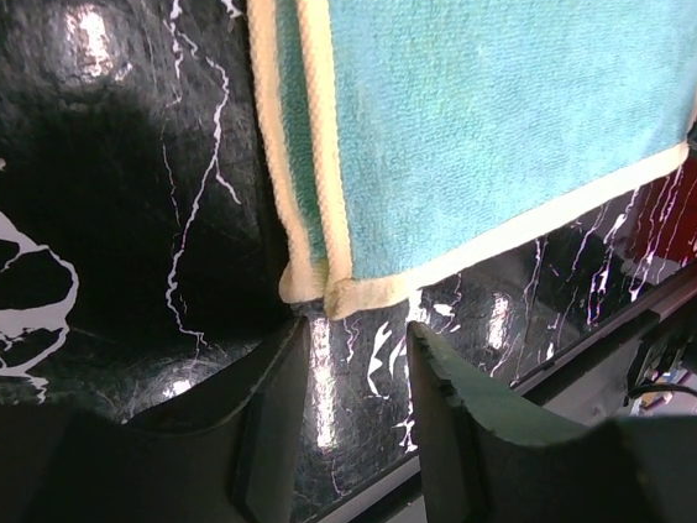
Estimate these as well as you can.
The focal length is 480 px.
Need to know the nearer one: the surface at (x=304, y=487) or the surface at (x=218, y=498).
=> Looks like the surface at (x=218, y=498).
camera to the surface at (x=40, y=31) distance pls
=> The surface at (x=40, y=31) sits about 8.8 cm away.
Estimate the camera's range to the surface at (x=506, y=341).
=> Approximately 24.4 cm.
Compute the depth difference, the surface at (x=593, y=43) minus the surface at (x=434, y=36).
=> Looks like 4.7 cm.
Quick one: depth of the surface at (x=595, y=83)?
=> It's about 18.3 cm away.
